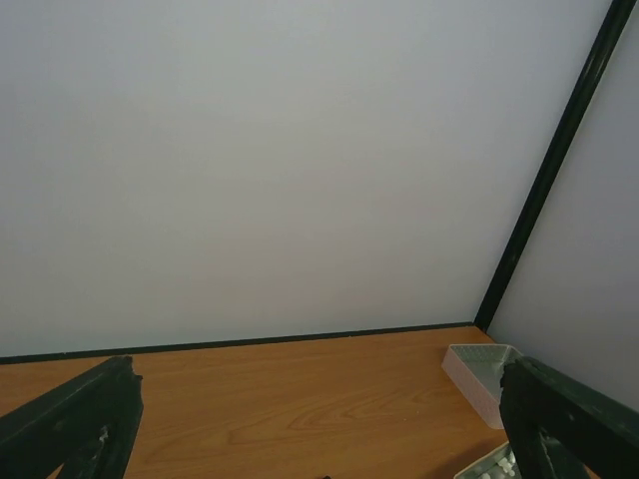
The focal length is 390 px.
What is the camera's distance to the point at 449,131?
0.762m

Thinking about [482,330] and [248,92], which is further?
[482,330]

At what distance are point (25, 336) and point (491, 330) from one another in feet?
3.371

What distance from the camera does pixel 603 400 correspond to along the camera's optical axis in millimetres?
67

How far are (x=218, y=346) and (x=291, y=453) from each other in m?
0.256

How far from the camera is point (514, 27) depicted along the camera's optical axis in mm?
713

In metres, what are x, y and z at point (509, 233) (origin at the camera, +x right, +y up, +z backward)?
(0.482, 0.019, -0.970)

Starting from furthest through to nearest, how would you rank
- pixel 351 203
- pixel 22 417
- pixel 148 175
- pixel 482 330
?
pixel 482 330 → pixel 351 203 → pixel 148 175 → pixel 22 417

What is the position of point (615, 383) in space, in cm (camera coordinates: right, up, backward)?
(60.1, -28.7, -77.5)

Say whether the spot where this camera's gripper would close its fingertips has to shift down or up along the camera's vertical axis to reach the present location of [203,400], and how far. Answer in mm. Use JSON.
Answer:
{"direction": "down", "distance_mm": 208}

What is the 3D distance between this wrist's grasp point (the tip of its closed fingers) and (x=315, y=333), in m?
0.768

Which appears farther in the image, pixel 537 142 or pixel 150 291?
pixel 537 142

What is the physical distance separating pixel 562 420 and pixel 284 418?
581 mm

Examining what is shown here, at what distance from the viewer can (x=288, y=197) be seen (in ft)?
2.242

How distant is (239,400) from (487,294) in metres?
0.723

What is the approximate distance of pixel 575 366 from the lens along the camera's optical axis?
843mm

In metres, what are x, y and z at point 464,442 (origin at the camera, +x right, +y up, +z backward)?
(0.240, -0.326, -0.625)

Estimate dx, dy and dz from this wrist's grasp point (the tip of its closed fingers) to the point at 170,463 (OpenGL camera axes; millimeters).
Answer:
(-185, -245, -390)

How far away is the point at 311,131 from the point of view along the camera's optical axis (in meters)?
0.650

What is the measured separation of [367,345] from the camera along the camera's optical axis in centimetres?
81.8

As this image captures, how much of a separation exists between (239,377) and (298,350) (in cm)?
14.0

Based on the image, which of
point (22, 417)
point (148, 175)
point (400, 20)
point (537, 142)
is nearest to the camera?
point (22, 417)

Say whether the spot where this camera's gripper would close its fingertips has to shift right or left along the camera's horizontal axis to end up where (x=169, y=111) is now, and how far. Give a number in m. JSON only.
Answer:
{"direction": "left", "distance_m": 0.211}

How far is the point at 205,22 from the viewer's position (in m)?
0.523

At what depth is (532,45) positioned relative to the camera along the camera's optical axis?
0.747 metres

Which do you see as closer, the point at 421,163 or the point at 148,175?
the point at 148,175

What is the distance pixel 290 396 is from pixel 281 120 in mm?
447
